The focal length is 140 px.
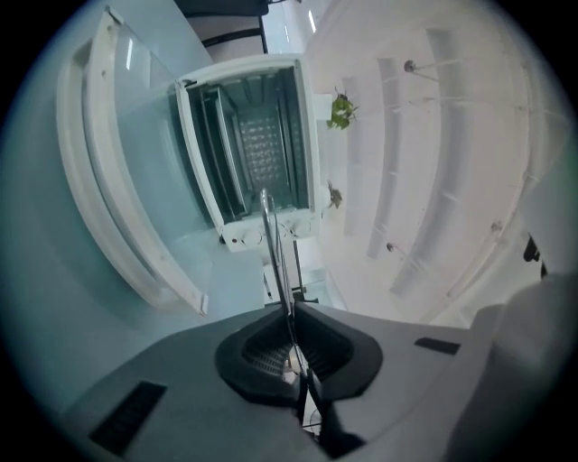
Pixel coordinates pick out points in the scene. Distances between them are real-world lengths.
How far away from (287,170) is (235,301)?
0.48 meters

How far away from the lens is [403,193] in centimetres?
244.1

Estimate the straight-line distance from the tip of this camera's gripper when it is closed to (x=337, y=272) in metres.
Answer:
4.26

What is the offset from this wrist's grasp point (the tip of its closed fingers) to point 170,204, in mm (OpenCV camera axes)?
(-202, -103, 66)

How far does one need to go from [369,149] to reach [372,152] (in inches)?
5.11

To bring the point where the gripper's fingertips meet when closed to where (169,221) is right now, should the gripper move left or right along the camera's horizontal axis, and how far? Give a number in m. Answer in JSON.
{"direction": "left", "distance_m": 0.198}

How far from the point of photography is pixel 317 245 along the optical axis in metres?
4.99

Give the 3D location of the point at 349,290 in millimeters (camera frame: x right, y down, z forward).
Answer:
(1636, 1525, 3458)

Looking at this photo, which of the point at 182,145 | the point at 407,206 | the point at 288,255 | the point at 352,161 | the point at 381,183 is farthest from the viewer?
the point at 352,161

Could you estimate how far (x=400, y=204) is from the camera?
258.1 centimetres

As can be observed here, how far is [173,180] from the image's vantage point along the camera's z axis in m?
0.18

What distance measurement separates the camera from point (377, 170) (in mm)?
2888

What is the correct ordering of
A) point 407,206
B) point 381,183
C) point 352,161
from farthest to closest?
point 352,161, point 381,183, point 407,206

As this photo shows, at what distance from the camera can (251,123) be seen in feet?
1.23

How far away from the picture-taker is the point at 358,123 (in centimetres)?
284.1

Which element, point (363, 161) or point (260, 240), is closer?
point (260, 240)

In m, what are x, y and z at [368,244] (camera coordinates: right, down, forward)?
(2.465, 0.283, 3.965)

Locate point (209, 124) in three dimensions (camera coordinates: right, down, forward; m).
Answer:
(-0.179, -0.248, 0.227)

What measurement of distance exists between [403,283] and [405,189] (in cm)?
224.1

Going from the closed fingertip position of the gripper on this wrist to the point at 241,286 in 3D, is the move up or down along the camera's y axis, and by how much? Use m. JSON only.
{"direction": "down", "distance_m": 0.127}

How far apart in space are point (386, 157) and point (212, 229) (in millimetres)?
3770

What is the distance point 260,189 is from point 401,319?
4.16m

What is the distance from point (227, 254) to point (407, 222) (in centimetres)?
348.0

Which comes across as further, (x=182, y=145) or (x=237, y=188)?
(x=237, y=188)

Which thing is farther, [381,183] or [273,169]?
[381,183]

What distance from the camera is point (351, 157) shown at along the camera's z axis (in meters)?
3.55

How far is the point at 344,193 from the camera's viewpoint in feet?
14.20
